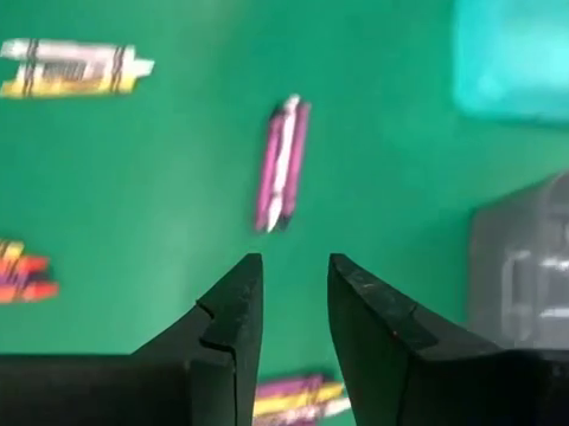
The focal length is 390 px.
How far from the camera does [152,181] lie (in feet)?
0.865

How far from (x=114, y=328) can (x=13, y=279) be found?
72 millimetres

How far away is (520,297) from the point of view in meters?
0.217

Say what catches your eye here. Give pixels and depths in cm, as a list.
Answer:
- purple crayon [299, 156]: 26.9 cm
- teal bin [547, 59]: 30.2 cm
- grey bin [564, 266]: 28.3 cm

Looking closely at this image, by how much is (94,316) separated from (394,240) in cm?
21.1

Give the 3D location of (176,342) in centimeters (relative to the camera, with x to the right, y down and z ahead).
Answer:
(-1.7, 2.0, 6.0)

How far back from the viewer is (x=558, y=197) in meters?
0.259

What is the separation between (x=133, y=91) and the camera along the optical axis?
26.9cm

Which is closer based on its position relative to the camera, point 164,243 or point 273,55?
point 164,243

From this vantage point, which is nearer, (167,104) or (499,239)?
(499,239)

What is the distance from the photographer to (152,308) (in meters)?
0.254

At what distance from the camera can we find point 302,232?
0.885ft

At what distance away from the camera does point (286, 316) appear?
0.861 ft

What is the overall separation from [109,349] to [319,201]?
0.566 ft

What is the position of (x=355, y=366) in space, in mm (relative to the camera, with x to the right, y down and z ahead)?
(15, 34, 86)

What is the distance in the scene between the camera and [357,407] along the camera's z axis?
86 millimetres

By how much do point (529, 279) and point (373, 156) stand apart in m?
0.123
